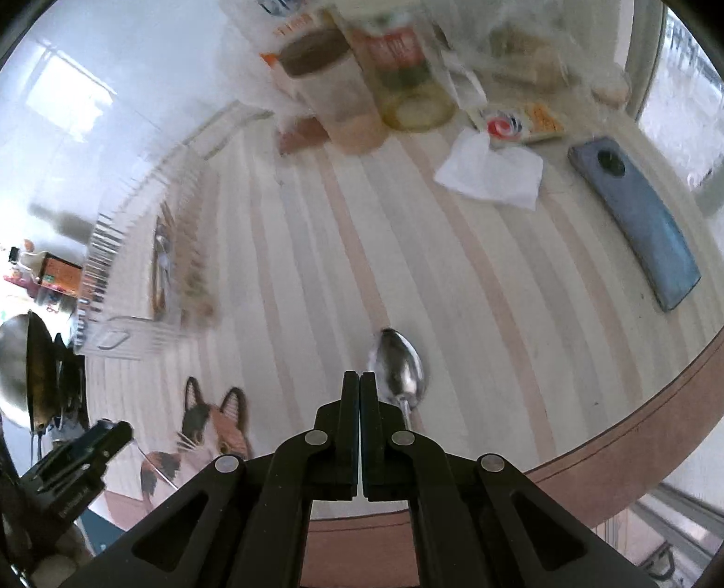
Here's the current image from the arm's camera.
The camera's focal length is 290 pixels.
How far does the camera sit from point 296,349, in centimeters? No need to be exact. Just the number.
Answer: 21
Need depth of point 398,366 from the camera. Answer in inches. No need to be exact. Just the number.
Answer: 7
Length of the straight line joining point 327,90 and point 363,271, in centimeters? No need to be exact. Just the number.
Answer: 15
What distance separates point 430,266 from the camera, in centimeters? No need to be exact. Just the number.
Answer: 20
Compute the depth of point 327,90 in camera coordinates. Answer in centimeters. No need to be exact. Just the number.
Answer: 19
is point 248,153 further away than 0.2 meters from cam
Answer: Yes
